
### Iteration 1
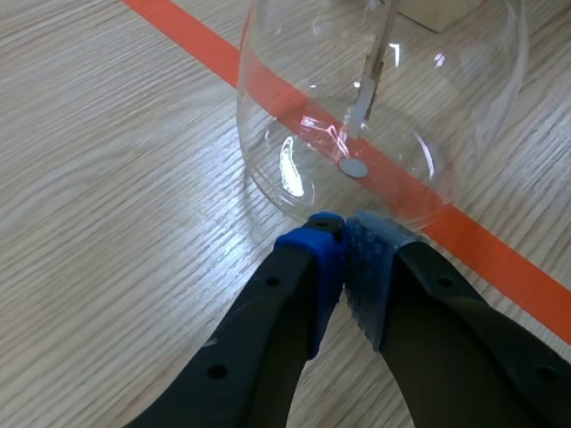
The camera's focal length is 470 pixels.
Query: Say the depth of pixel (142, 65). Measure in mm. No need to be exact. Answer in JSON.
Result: {"answer_mm": 225}
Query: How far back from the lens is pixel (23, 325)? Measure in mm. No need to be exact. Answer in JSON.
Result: {"answer_mm": 157}
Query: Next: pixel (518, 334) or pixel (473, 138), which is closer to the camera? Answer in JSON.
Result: {"answer": "pixel (518, 334)"}
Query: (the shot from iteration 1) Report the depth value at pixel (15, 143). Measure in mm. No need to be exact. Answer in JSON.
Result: {"answer_mm": 197}
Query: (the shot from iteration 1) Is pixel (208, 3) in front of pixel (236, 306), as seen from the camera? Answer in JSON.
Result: {"answer": false}

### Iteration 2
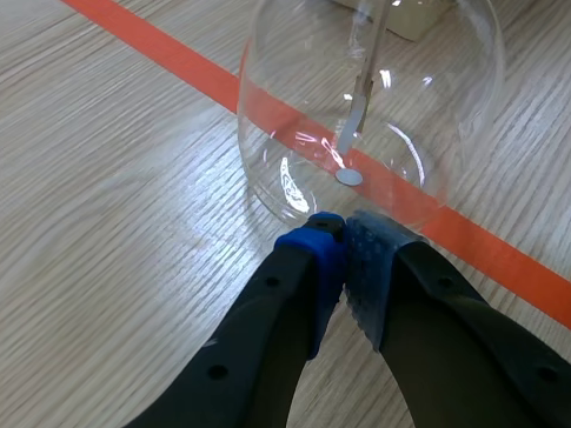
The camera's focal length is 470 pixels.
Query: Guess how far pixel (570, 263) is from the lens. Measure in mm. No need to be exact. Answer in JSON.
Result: {"answer_mm": 191}
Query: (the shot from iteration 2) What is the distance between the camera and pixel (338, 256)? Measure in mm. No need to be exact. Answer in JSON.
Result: {"answer_mm": 118}

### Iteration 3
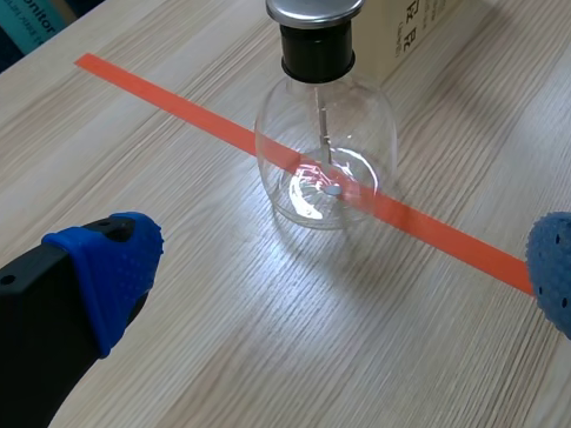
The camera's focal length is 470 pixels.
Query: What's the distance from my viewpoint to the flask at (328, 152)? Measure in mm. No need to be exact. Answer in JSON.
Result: {"answer_mm": 274}
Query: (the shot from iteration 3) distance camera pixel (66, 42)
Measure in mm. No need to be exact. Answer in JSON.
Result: {"answer_mm": 508}
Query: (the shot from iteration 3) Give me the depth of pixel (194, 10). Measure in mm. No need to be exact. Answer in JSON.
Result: {"answer_mm": 503}
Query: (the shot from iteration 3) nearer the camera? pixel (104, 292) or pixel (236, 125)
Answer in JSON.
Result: {"answer": "pixel (104, 292)"}
